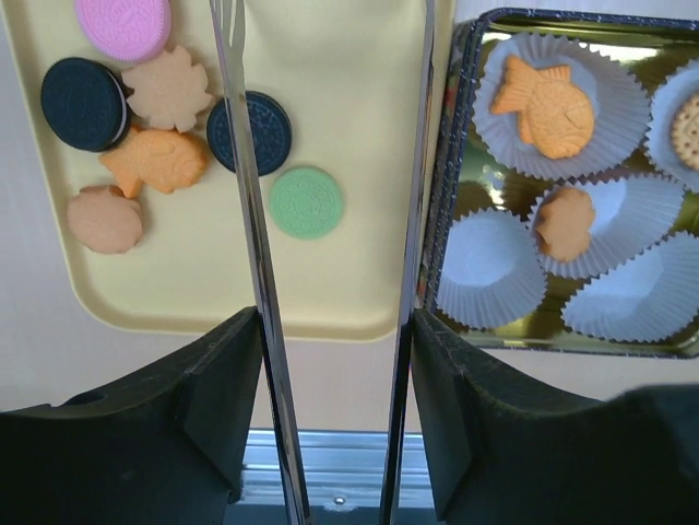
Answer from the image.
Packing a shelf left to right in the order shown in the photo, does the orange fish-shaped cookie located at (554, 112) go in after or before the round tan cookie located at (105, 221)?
after
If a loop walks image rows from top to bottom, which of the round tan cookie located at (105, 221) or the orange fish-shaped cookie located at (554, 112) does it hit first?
the orange fish-shaped cookie
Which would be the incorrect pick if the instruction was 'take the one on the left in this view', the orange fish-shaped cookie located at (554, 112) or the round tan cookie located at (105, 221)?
the orange fish-shaped cookie
